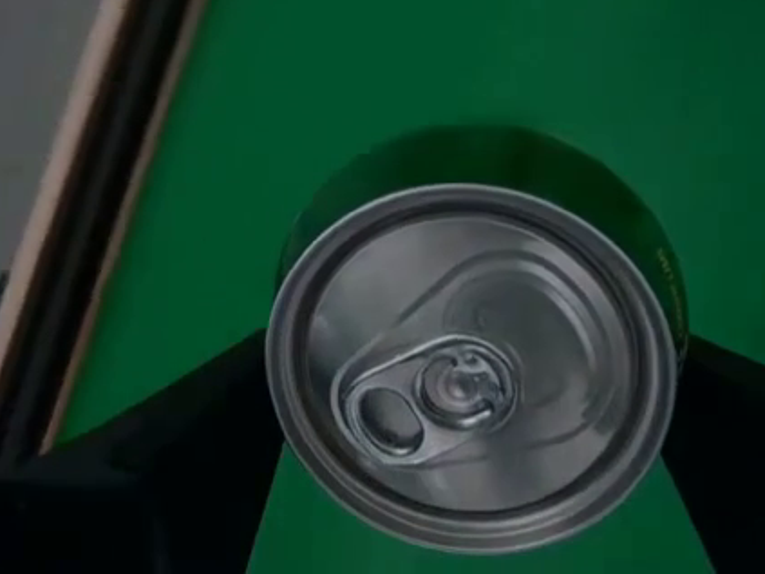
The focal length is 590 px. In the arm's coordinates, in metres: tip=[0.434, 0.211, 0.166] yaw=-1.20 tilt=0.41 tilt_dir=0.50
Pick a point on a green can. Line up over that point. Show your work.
Green can: at (476, 366)
Going straight down, the gripper lands at: (457, 356)
Error right in the image ≈ 0.002 m
Error up in the image ≈ 0.002 m
Image right, in the arm's axes = (cos(yaw), sin(yaw)) = (cos(-1.20), sin(-1.20)) = (0.362, -0.932)
Image up, in the arm's axes = (-sin(yaw), cos(yaw)) = (0.932, 0.362)
Move = error right × image right + error up × image up = 0.002 × (0.362, -0.932) + 0.002 × (0.932, 0.362) = (0.003, -0.001) m
Target = tip + move = (0.434, 0.211) + (0.003, -0.001) = (0.437, 0.210) m
Length of the move = √(0.003² + (-0.001)²) = 0.003 m
Lined up already (within 0.02 m)? 0.003 < 0.02, so yes
